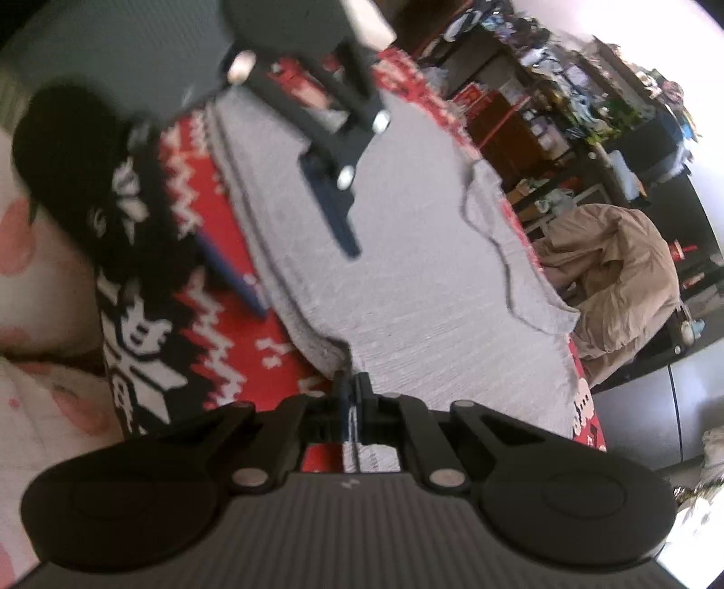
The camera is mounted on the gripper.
extra camera distance the point at (562, 393) compared to the point at (317, 538): 308 mm.
the point at (317, 538) to the point at (331, 366) dist: 144 mm.
the point at (308, 374) behind the point at (315, 72) (depth): 84 mm.
d(the point at (308, 374), the point at (562, 393)): 344 mm.
the point at (399, 480) ↔ the point at (458, 31) distance: 2216 mm.
camera-to-point at (399, 480) distance: 55 mm.
d_depth(the point at (458, 31), the point at (331, 366)): 1254 mm.
